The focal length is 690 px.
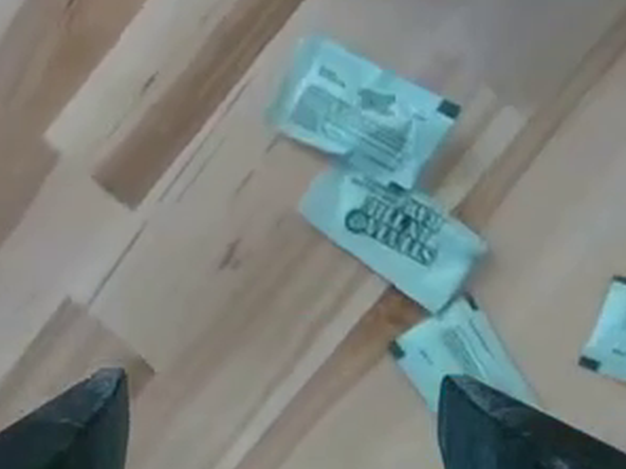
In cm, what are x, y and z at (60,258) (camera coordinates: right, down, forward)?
(-9.4, 0.9, 24.6)

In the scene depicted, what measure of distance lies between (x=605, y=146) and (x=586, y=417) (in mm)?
95

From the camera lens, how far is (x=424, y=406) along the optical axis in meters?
0.249

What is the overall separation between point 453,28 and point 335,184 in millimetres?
68

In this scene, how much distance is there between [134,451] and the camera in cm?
24.5

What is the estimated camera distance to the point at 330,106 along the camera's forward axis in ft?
0.818

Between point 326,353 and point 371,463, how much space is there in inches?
1.71

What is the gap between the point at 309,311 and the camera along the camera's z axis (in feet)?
0.816

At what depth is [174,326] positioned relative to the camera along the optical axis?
24.7cm

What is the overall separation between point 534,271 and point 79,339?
166mm

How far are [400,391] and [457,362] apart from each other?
0.023 meters

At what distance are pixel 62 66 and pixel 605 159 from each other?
19.6 cm

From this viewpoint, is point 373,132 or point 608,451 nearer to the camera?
point 608,451

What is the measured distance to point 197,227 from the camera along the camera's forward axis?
0.814 feet

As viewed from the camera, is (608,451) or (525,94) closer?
(608,451)

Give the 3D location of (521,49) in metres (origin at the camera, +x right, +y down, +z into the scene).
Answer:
(0.071, -0.064, 0.254)

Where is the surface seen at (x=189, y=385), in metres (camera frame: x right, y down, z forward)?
(-0.046, 0.056, 0.247)

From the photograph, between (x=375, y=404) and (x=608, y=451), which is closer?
(x=608, y=451)

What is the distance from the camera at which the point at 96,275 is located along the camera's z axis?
0.246 m

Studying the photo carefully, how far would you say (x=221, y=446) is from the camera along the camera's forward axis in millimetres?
246

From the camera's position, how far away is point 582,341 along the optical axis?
0.252 metres
